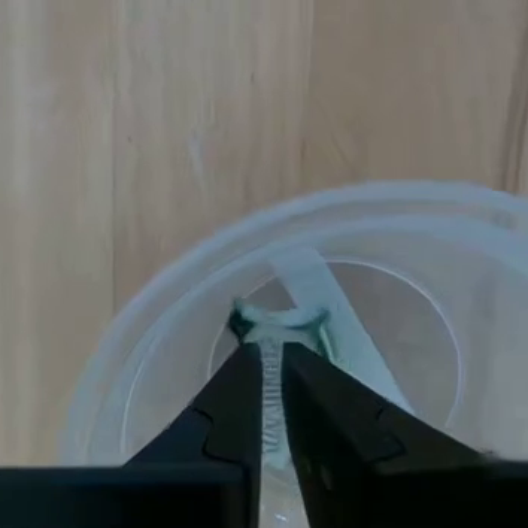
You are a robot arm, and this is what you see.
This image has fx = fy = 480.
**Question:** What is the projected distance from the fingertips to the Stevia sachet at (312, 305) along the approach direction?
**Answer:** 1.4 centimetres more.

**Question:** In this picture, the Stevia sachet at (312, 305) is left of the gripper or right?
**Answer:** Hmm, right.

